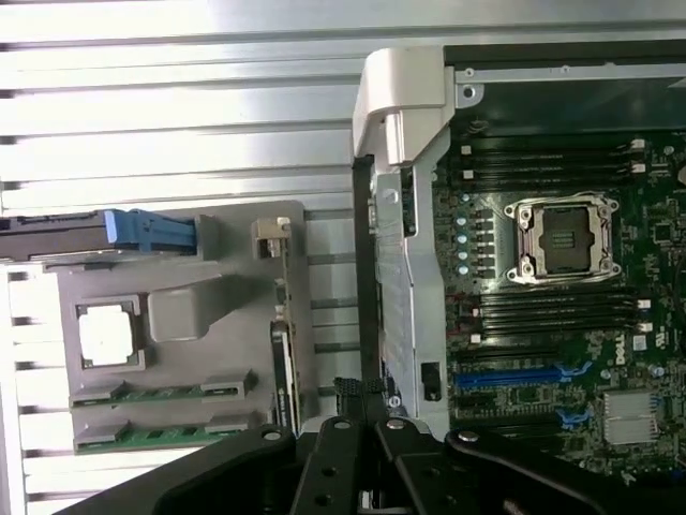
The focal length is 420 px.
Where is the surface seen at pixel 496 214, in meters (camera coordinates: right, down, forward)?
(0.134, -0.042, 0.364)

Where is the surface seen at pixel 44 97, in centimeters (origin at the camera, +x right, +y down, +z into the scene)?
(-26.3, -14.6, 36.9)

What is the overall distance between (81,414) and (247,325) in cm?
16.7

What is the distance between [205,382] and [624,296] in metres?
0.37

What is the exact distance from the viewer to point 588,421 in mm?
373

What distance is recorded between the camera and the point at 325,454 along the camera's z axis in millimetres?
92

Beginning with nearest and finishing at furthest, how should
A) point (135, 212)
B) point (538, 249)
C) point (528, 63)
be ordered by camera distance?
point (528, 63), point (135, 212), point (538, 249)

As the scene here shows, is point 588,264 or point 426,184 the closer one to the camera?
point 426,184

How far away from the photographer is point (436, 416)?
0.703 ft

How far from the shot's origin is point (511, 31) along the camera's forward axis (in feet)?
1.23

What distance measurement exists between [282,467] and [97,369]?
1.077 ft

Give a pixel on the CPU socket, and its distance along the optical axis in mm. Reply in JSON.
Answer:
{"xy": [563, 243], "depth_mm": 365}

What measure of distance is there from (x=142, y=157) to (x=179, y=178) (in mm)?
38

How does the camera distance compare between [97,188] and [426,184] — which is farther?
[97,188]

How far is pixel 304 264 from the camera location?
0.38m

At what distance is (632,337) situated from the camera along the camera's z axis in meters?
0.37

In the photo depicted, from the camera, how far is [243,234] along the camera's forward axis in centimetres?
36.9

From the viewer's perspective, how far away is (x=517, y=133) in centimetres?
35.7
